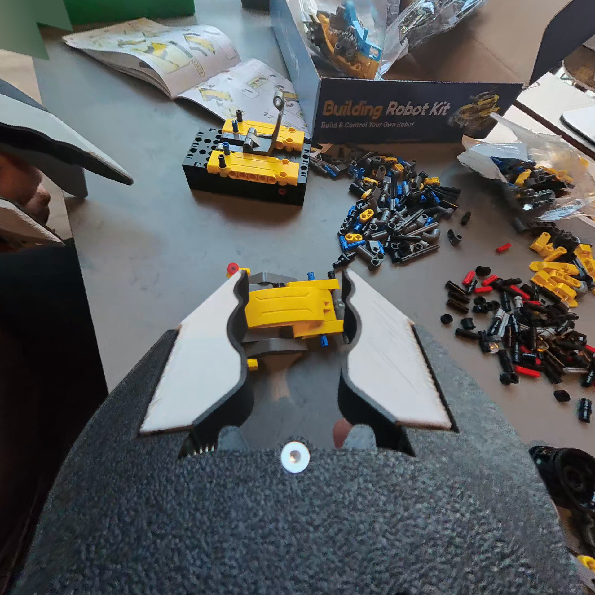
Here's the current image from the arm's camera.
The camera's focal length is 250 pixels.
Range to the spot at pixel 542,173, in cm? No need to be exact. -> About 24 cm
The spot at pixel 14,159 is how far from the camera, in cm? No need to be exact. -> About 18 cm
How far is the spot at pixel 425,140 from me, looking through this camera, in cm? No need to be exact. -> About 30 cm
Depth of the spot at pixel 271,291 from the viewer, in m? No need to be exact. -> About 0.16 m
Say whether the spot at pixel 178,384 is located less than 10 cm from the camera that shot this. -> Yes
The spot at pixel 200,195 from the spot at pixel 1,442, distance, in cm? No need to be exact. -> About 26 cm
